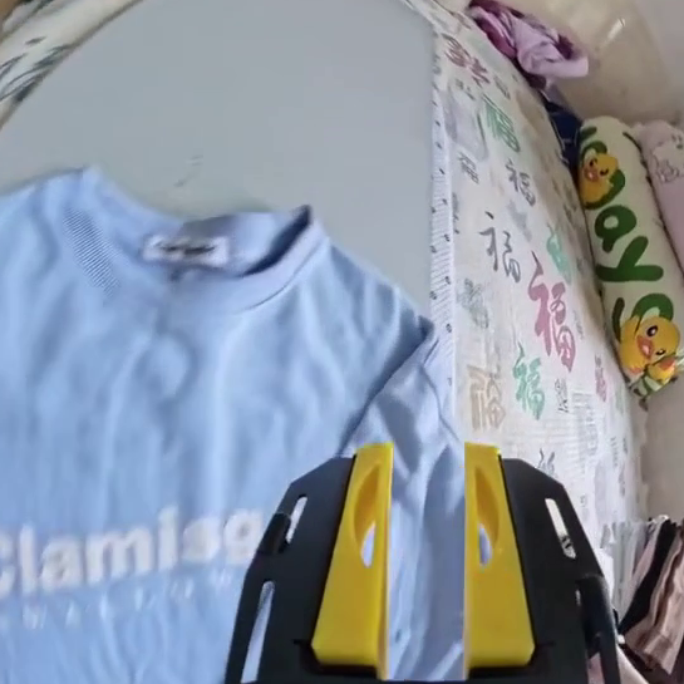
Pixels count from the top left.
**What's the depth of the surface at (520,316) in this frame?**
About 483 mm.

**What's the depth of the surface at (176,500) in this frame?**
About 182 mm.

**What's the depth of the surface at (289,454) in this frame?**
About 227 mm.

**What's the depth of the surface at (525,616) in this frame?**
About 48 mm.

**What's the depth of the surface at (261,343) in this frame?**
About 238 mm.

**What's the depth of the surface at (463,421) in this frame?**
About 355 mm.

